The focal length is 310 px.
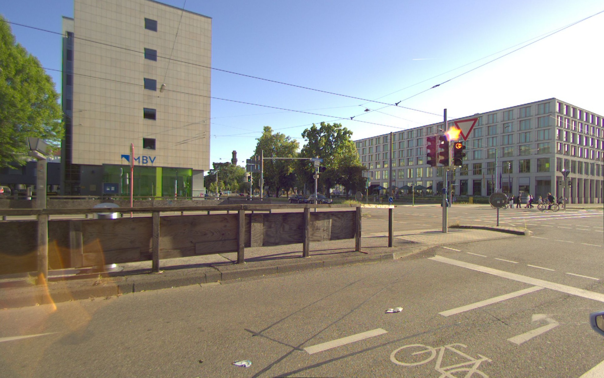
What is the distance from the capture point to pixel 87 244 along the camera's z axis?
4.59 metres

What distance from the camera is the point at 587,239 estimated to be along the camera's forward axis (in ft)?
33.4

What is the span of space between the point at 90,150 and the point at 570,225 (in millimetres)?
40041

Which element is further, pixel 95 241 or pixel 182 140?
pixel 182 140

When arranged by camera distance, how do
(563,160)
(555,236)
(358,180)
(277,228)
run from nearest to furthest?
1. (277,228)
2. (555,236)
3. (358,180)
4. (563,160)

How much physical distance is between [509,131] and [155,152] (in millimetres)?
80541

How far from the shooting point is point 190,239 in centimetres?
535

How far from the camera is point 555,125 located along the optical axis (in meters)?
70.7

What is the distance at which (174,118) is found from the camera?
37053 mm

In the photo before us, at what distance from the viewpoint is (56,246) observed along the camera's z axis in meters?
4.43

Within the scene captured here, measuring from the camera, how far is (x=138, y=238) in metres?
4.97

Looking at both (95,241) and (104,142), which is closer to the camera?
(95,241)

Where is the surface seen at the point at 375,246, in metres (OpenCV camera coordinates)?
(1.77, 1.31, 7.71)

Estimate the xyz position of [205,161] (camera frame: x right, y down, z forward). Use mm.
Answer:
(-12443, -3638, 38950)

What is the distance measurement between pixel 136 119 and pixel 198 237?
3533 centimetres

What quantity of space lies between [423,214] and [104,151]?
108ft

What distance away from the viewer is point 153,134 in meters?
36.0

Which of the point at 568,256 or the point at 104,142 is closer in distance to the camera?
the point at 568,256

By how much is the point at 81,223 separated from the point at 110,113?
3534cm

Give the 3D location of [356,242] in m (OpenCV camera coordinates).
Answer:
(1.43, 1.32, 8.42)

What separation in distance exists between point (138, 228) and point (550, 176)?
286 ft

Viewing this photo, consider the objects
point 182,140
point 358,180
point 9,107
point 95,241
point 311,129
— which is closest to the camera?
point 95,241

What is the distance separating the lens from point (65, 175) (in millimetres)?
42986
